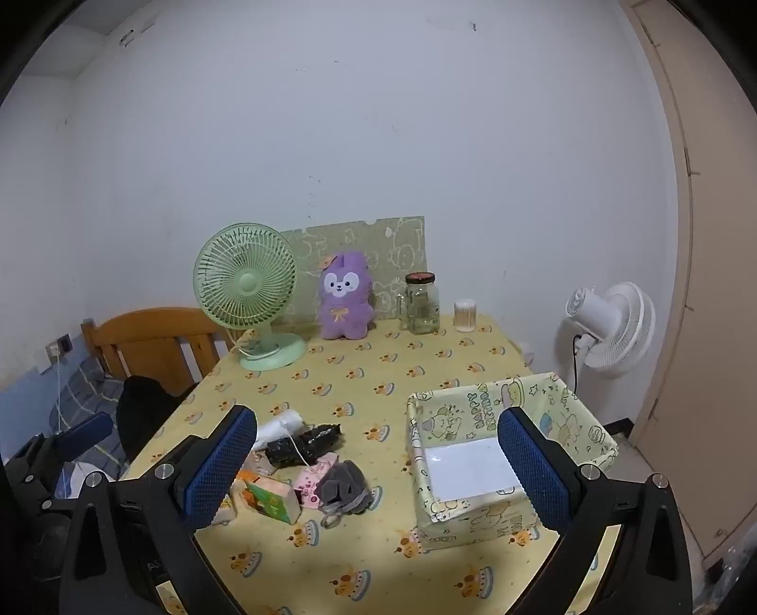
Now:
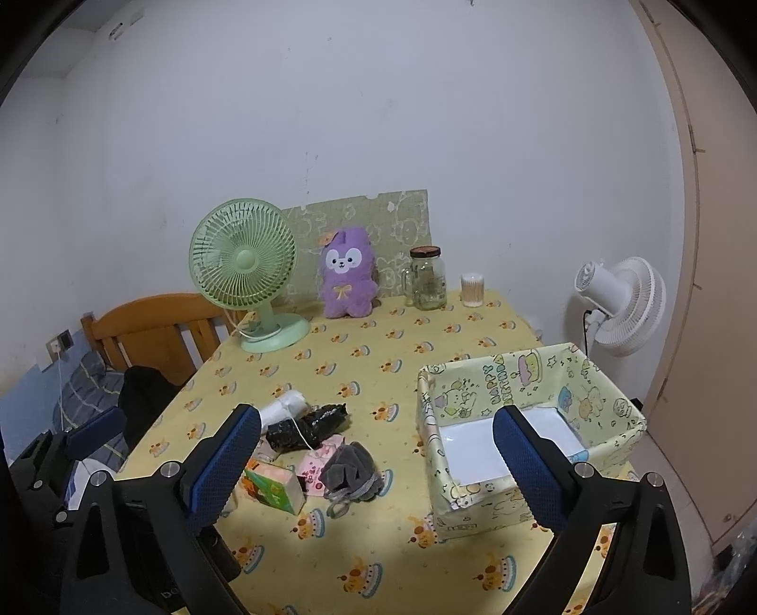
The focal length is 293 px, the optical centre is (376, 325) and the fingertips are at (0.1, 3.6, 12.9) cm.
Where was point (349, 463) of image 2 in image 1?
[342, 479]
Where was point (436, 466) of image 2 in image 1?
[420, 484]
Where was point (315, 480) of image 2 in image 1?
[311, 494]
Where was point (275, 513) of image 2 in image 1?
[272, 522]
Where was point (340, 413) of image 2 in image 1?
[335, 432]
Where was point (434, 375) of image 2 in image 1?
[422, 402]
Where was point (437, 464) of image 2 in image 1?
[421, 482]
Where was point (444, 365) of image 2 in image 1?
[432, 392]
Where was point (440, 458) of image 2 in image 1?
[423, 477]
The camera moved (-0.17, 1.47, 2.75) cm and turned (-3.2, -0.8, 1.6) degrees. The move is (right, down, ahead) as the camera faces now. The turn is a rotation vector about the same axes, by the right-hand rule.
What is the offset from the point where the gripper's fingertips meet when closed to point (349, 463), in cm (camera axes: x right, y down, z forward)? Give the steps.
In image 1: (342, 479)
Lens distortion: too large to triangulate
Depth by eye ≈ 26.0 cm
Right of the camera ≈ -2.6 cm
Down from the camera ≈ 13.3 cm
Offset = (right, down, depth) - fingertips = (-2.6, 13.3, 26.0) - (0.1, 3.6, 12.9) = (-2.7, 9.7, 13.1) cm
Between the fingers? no
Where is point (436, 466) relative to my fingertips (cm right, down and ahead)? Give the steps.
In image 1: (420, 484)
Lens distortion: too large to triangulate
Depth by eye ≈ 18.9 cm
Right of the camera ≈ 4.3 cm
Down from the camera ≈ 10.0 cm
Offset = (right, down, depth) - fingertips = (4.3, 10.0, 18.9) - (0.1, 3.6, 12.9) = (4.2, 6.4, 6.0) cm
Between the fingers? no
